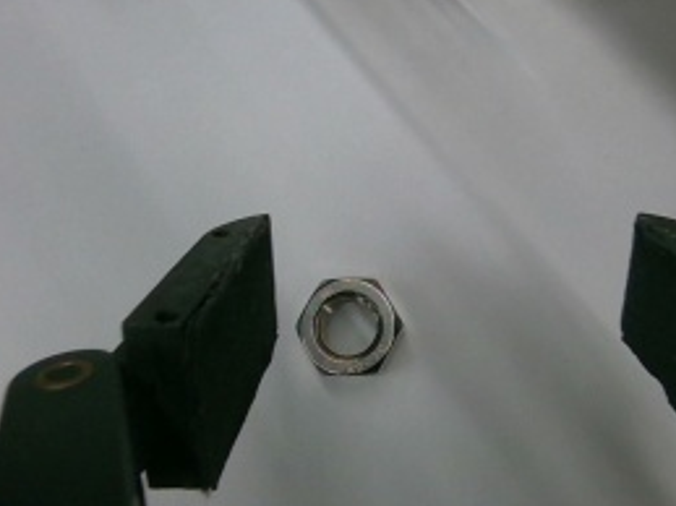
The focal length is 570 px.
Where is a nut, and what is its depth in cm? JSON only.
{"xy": [361, 290], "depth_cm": 13.4}
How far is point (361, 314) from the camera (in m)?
0.14
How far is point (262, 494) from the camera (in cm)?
12.6
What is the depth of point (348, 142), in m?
0.15
